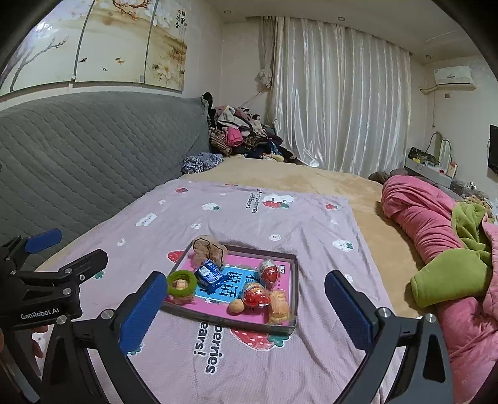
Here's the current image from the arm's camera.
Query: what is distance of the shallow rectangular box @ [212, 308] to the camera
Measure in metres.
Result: 0.381 m
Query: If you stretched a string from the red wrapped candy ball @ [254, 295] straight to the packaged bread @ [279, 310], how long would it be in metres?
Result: 0.059 m
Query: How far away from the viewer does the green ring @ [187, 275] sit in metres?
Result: 0.407 m
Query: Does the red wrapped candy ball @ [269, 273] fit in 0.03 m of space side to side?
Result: no
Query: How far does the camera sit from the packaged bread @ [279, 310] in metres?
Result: 0.339 m
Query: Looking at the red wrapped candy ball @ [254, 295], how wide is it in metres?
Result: 0.055 m
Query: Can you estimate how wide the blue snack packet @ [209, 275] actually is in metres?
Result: 0.066 m
